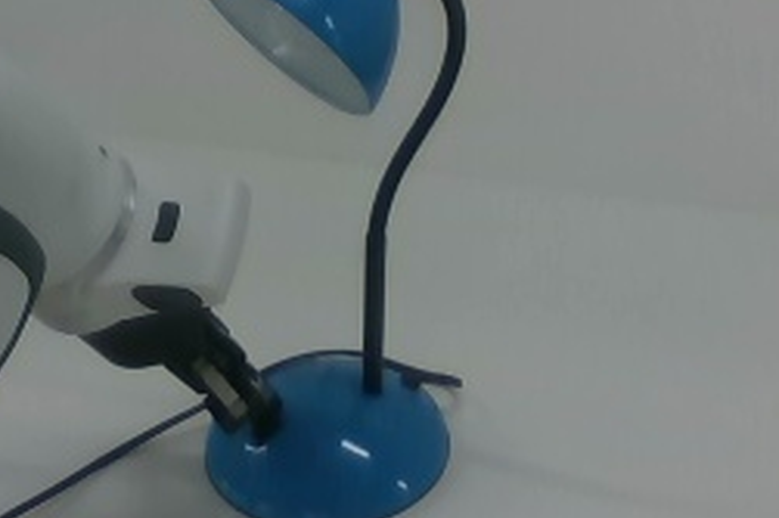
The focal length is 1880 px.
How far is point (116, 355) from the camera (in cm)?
94.8
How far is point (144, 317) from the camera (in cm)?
92.5
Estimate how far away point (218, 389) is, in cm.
96.8
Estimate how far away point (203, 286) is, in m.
0.867
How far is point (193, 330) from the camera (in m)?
0.949
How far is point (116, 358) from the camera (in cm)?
95.4
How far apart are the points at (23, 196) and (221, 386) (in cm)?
19.0
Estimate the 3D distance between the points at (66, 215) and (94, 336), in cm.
9.6
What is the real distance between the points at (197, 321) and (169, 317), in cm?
2.1
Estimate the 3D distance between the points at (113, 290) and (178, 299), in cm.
3.1
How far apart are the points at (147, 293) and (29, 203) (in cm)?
8.0
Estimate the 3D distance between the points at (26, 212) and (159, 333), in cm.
13.0
